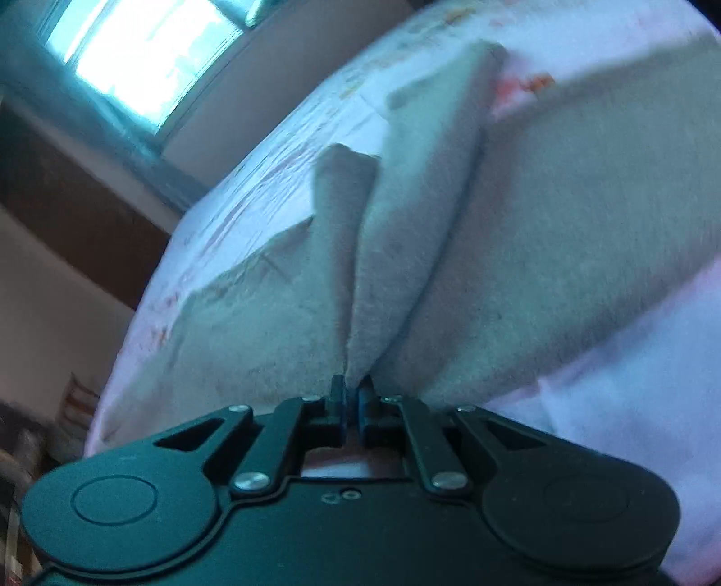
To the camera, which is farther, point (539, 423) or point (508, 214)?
point (508, 214)

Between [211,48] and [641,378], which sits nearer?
[641,378]

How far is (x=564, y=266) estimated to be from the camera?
0.385ft

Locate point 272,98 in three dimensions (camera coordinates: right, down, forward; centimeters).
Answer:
(-43.5, -107.4, 143.5)

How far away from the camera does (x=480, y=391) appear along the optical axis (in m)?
0.120

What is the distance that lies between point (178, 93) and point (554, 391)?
83.62 inches

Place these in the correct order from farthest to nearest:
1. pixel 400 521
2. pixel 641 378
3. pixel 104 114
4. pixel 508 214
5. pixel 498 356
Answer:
1. pixel 104 114
2. pixel 508 214
3. pixel 498 356
4. pixel 641 378
5. pixel 400 521

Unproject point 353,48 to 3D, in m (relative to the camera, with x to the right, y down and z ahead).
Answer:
(-0.020, -1.300, 1.306)

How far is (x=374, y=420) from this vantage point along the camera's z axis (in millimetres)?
96

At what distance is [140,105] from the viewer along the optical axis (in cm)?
140.7

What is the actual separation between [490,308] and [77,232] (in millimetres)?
2592

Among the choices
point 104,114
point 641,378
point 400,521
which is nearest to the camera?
point 400,521

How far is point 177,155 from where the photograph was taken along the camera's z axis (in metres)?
1.552

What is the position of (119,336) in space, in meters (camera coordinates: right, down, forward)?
(-1.795, 0.208, 2.063)

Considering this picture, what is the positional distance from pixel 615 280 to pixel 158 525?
149mm

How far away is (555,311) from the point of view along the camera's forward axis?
0.111 m

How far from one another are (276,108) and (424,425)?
5.916ft

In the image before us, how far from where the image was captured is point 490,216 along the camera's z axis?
15.9cm

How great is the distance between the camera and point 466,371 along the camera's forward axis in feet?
0.420

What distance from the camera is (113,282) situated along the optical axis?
2.021 m

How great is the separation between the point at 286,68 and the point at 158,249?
1.384m

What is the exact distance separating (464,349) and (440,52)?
0.488 metres

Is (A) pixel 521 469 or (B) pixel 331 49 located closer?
(A) pixel 521 469
